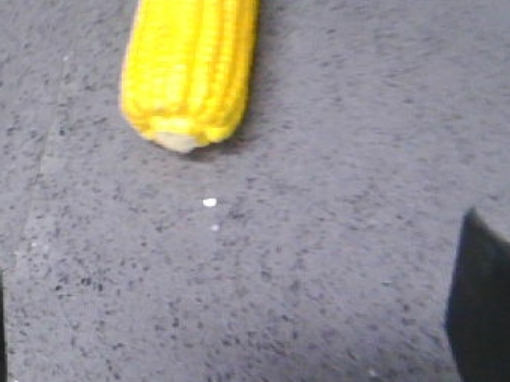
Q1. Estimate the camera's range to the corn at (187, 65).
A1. About 28.8 centimeters

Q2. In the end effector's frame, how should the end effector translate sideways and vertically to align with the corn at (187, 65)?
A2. Left by 1.2 centimeters / down by 2.0 centimeters

